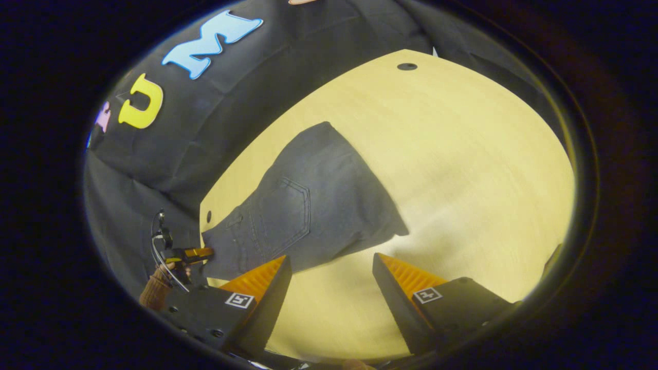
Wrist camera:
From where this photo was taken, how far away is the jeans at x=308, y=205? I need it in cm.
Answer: About 23.4 cm from the camera.
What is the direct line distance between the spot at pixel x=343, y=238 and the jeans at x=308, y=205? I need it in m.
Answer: Roughly 0.076 m in a straight line.
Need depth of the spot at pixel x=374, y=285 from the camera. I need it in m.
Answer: Close to 0.185 m.
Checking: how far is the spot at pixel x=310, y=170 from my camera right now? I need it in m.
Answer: Approximately 0.245 m.
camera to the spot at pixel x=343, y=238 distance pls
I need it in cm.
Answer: About 20.1 cm.
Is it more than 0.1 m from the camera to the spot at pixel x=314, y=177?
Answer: Yes
